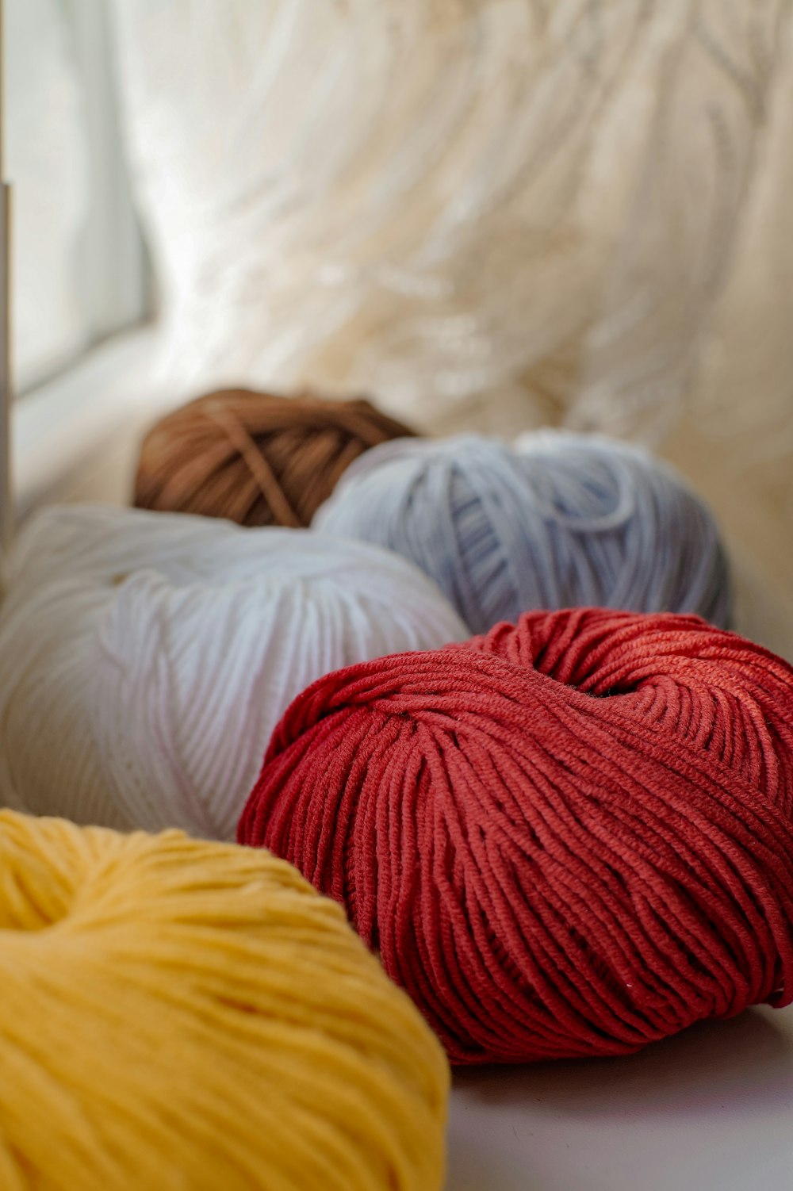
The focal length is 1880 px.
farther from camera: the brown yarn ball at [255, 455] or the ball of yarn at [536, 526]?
the brown yarn ball
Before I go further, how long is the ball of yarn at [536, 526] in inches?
4.1 inches
